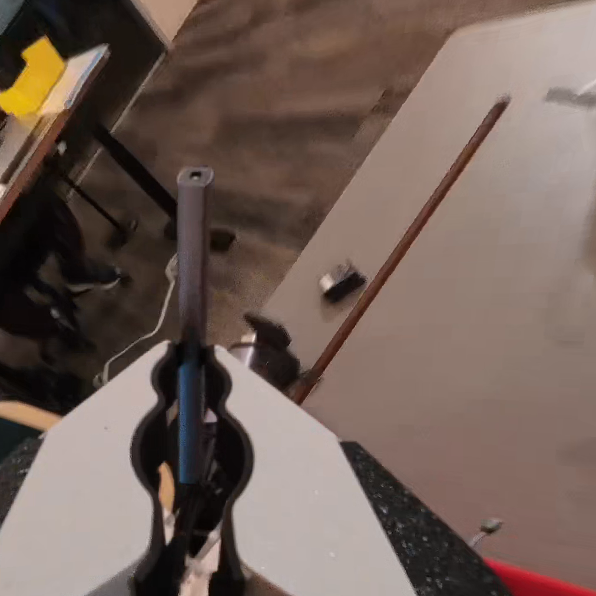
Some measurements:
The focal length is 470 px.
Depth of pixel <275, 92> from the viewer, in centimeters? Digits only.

273

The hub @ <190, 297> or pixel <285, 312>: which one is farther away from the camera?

pixel <285, 312>

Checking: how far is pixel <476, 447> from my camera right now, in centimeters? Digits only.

53

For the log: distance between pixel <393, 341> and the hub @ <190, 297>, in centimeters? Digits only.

55

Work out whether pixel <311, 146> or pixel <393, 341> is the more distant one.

pixel <311, 146>

